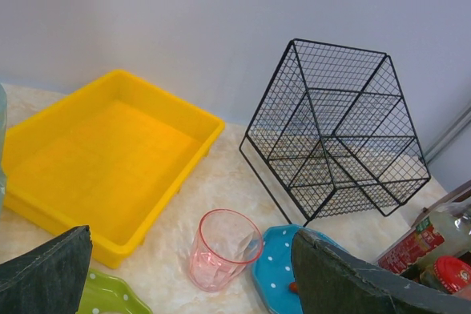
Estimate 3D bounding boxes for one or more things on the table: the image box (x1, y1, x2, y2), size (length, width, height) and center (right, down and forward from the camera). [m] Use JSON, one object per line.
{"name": "pink plastic cup", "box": [190, 209, 264, 292], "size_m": [0.081, 0.081, 0.092], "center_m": [-0.020, 0.130, 0.447]}

